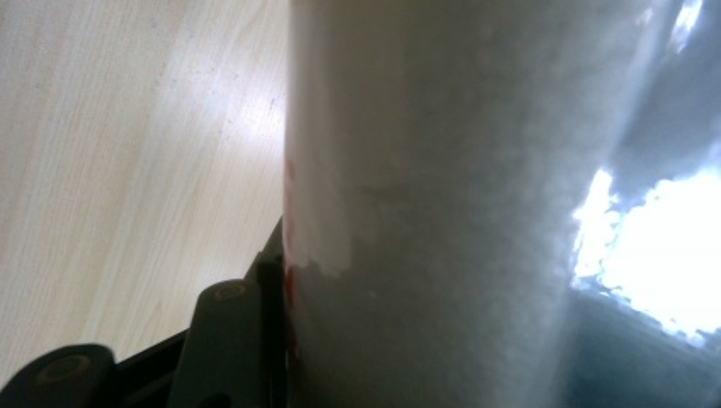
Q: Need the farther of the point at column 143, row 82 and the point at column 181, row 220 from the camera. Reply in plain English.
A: The point at column 181, row 220, I'd say.
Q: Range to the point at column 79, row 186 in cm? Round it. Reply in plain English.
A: It's about 17cm away.
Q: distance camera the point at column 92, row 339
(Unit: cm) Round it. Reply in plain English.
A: 21cm or so.
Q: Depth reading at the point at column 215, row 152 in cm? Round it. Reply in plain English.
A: The camera is 27cm from the point at column 215, row 152.
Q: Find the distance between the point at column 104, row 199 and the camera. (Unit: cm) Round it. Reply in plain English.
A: Depth: 19cm.
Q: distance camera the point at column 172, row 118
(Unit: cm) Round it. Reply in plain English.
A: About 22cm from the camera.
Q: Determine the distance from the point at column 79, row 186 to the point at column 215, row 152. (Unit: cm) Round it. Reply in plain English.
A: Around 11cm, point to point.
